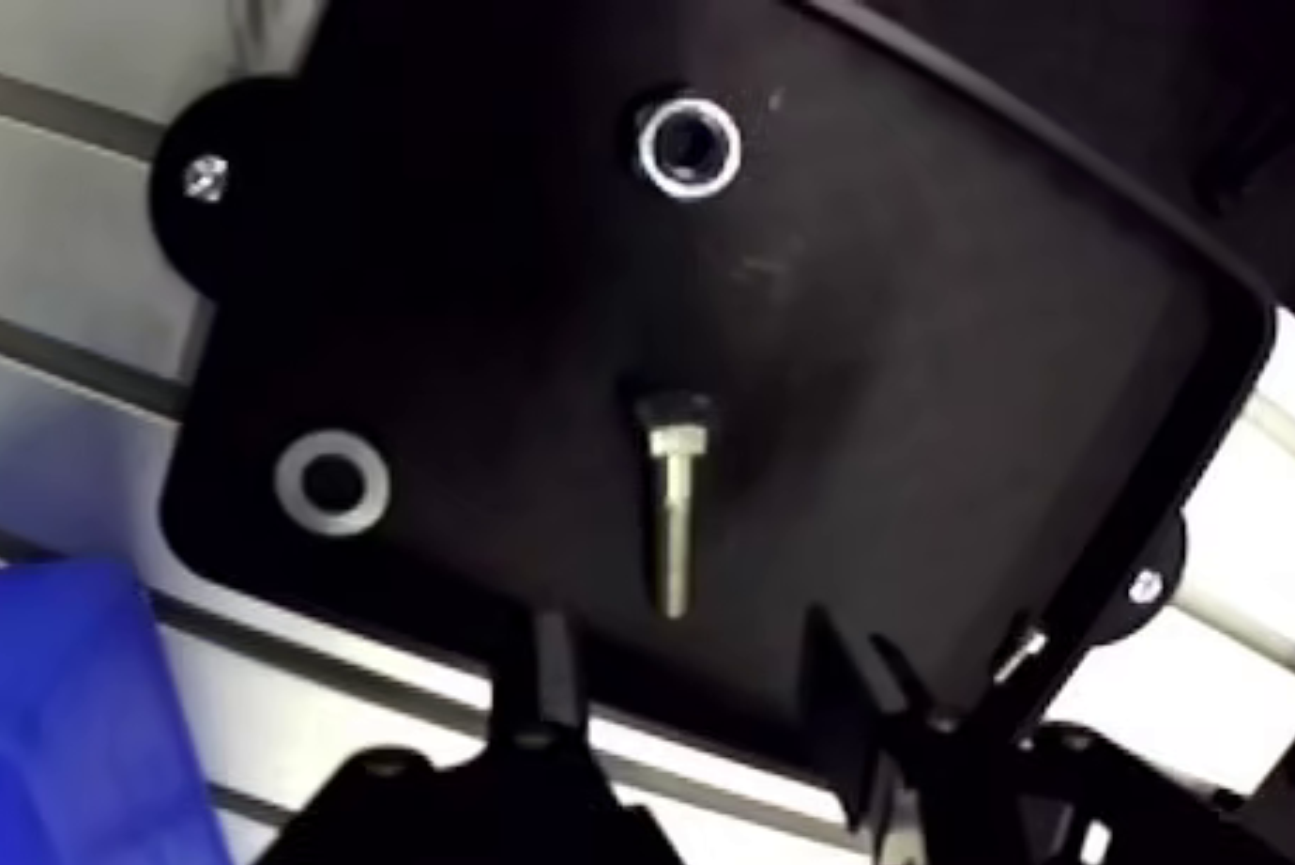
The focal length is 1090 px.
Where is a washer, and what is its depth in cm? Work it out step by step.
Location: (316, 446)
Edges: (274, 483), (389, 483)
Apparent size = 389 − 274 = 115 px
True size ≈ 2.4 cm
Depth = focal length × true size ÷ apparent size = 1090 × 2.4 ÷ 115 = 22.7 cm
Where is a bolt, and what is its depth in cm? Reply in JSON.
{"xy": [204, 178], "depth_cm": 18.4}
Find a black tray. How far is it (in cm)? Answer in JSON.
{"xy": [972, 339], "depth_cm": 20.2}
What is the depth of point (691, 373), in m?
0.207
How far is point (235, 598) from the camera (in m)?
0.238
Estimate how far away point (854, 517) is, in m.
0.221
